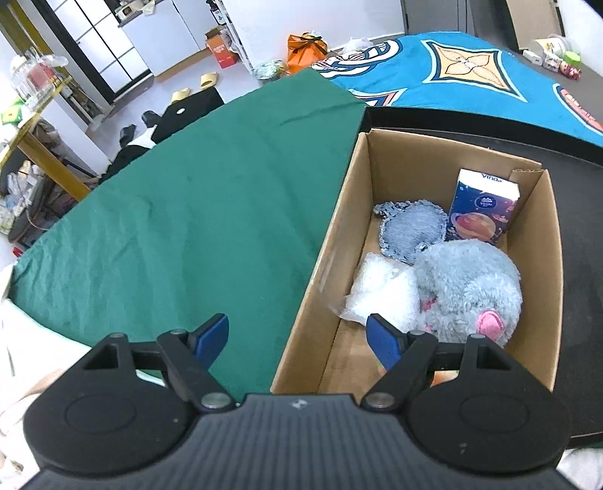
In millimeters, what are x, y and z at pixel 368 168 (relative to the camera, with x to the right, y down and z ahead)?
(56, -65, 212)

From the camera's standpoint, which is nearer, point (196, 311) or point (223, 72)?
point (196, 311)

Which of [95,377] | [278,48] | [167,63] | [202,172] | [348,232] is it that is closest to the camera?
[95,377]

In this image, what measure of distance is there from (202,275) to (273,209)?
0.11 m

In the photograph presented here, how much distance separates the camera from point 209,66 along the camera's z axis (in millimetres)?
1738

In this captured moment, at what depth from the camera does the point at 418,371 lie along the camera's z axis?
6.9cm

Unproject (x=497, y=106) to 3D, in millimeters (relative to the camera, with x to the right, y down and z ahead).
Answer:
(296, -214, 295)

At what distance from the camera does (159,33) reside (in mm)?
1576

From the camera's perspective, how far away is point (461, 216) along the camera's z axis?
0.19 m

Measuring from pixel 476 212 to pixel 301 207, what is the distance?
0.611ft

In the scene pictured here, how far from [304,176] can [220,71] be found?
179.4 centimetres

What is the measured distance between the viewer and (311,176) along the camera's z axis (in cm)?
32.8

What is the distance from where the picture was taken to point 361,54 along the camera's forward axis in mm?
443

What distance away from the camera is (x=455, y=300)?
138 millimetres

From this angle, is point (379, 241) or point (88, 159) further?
point (88, 159)

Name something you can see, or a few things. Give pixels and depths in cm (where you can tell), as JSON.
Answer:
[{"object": "green cloth", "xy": [189, 211], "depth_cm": 37.0}, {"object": "crinkled clear plastic bag", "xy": [381, 290]}, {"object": "dark blue tissue pack", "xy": [482, 211], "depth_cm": 17.7}]

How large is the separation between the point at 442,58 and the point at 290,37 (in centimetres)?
92.4

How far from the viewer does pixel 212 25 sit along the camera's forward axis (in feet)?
5.50
